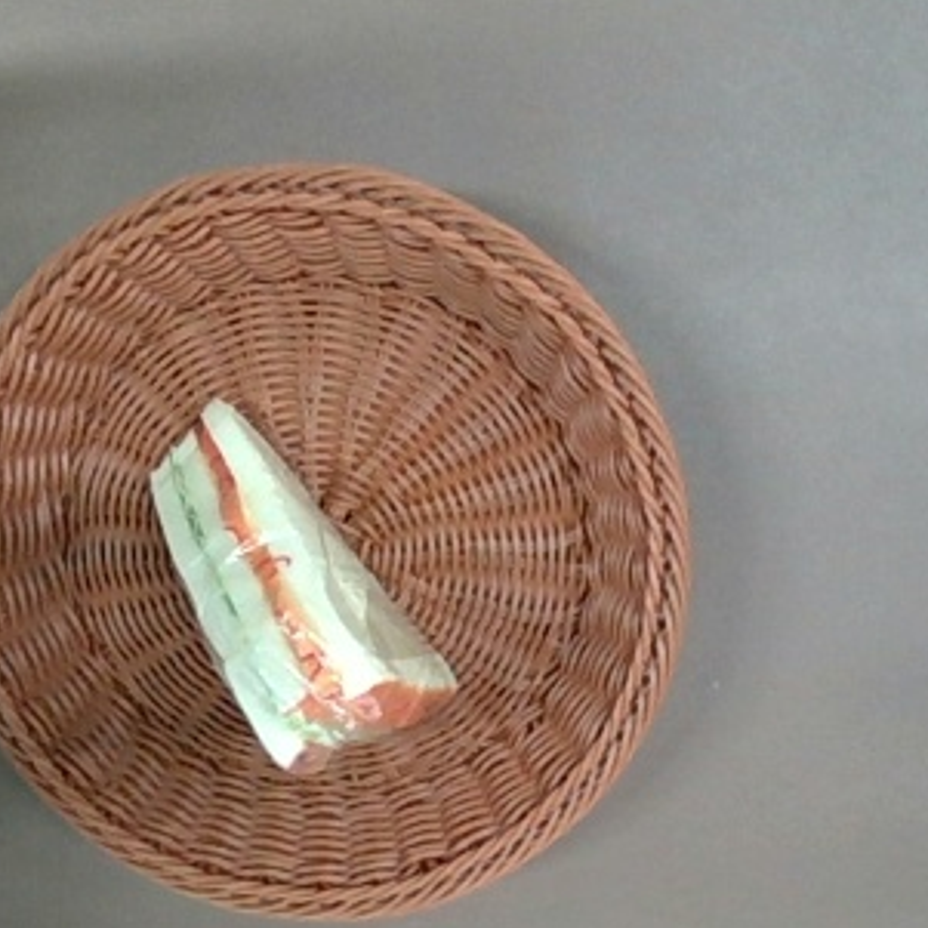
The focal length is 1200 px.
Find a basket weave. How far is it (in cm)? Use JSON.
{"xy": [445, 386], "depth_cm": 48.3}
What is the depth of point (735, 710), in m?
0.517
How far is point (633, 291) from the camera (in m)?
0.480
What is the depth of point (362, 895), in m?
0.487
